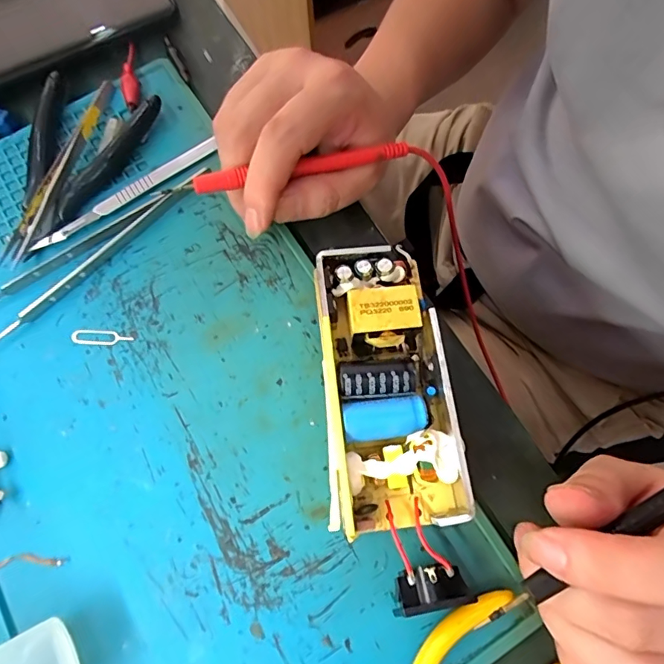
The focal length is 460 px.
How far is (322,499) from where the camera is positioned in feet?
0.727

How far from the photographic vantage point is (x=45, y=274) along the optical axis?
25.6 centimetres

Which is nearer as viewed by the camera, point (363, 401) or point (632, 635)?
point (632, 635)

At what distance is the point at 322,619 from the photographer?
20.7 centimetres

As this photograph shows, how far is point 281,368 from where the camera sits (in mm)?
241

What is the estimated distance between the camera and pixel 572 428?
1.446ft

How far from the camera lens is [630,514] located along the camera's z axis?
0.158 m

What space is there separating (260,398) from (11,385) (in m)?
0.131

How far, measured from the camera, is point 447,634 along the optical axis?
0.639 ft

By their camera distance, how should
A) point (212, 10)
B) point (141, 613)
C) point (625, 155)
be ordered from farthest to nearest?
point (212, 10), point (625, 155), point (141, 613)

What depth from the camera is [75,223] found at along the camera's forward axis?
0.861ft

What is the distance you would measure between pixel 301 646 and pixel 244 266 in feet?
0.615

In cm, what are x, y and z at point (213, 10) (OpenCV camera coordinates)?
(-8.0, -21.7, 31.2)

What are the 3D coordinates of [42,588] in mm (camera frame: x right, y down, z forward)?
(-133, 118, 212)

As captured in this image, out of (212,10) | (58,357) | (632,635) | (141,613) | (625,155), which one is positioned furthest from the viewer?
(212,10)

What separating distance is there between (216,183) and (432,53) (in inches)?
8.00

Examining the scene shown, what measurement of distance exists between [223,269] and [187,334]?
4.1 cm

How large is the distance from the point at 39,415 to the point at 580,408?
441 millimetres

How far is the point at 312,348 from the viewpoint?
0.799ft

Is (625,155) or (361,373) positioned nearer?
(361,373)

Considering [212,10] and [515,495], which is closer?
[515,495]

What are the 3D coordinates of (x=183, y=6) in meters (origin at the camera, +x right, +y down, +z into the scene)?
(-0.100, -0.219, 0.310)

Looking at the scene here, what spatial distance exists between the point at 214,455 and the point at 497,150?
0.334 m
